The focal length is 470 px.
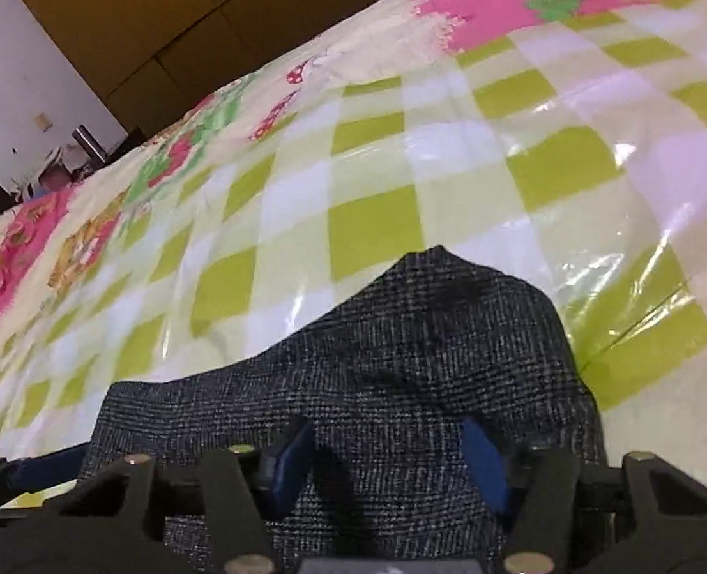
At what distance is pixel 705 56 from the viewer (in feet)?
0.716

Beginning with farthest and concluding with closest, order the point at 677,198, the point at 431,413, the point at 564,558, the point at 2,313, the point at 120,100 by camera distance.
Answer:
the point at 120,100 > the point at 2,313 > the point at 677,198 > the point at 431,413 > the point at 564,558

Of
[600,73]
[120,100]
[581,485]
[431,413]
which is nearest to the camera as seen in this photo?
[581,485]

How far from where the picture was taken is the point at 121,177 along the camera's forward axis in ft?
3.456

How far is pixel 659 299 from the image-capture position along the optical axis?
0.143m

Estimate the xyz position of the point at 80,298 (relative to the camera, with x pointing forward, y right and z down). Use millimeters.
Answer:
(529, -343, 10)

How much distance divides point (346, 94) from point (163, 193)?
0.286m

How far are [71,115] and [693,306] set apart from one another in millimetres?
2533

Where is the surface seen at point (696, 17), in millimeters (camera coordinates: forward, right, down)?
(267, 272, -228)

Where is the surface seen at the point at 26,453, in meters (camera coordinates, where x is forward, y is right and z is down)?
(0.356, -0.316, 0.151)

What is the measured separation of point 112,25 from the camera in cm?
188.4

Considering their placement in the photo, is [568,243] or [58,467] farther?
[58,467]

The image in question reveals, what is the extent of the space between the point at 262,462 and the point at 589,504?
2.68 inches

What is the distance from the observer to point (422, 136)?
0.304 m

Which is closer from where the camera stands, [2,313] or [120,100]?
[2,313]

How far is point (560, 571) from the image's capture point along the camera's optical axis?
5.0 centimetres

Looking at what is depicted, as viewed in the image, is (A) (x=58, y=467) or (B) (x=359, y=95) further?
(B) (x=359, y=95)

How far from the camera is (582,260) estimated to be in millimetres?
177

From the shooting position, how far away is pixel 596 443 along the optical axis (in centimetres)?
11.7

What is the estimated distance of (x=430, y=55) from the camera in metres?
0.444

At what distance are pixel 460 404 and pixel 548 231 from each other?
4.06 inches

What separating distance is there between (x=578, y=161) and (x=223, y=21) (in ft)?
7.087

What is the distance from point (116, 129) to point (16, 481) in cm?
244.1
